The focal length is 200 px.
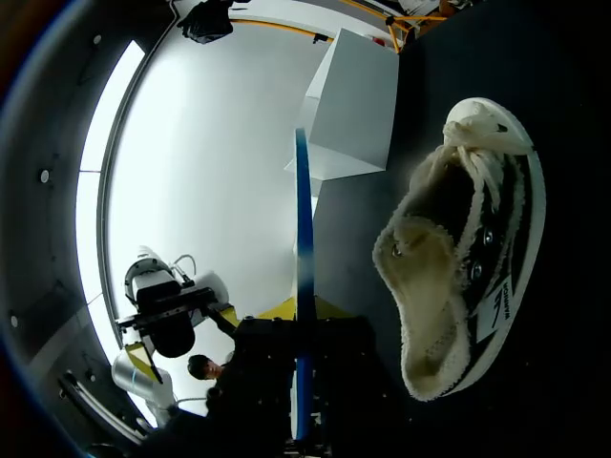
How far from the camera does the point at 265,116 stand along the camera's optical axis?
4.491 feet

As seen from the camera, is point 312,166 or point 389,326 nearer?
point 389,326

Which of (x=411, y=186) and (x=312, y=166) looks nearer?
(x=411, y=186)

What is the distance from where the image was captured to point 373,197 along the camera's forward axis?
1.118 ft

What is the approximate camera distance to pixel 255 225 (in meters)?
1.528

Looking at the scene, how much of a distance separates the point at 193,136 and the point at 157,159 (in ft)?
1.218

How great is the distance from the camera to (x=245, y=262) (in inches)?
61.86

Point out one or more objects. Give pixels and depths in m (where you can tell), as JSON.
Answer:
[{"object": "insole", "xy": [304, 277]}, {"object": "black shoe", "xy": [463, 259], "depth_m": 0.067}]

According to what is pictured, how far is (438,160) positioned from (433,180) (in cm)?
1.4

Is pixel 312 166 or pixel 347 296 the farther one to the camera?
pixel 312 166

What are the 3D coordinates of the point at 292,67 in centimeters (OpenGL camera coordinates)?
(-11.7, 134.7, -129.7)

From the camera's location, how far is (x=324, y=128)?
0.927ft

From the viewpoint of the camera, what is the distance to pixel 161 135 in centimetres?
121.2

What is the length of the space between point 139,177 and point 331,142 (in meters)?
1.743

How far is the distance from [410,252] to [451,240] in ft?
0.153

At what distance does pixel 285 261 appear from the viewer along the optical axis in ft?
5.370

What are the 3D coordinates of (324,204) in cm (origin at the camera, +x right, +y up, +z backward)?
(5.4, 7.0, -61.7)

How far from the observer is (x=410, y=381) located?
11.7cm
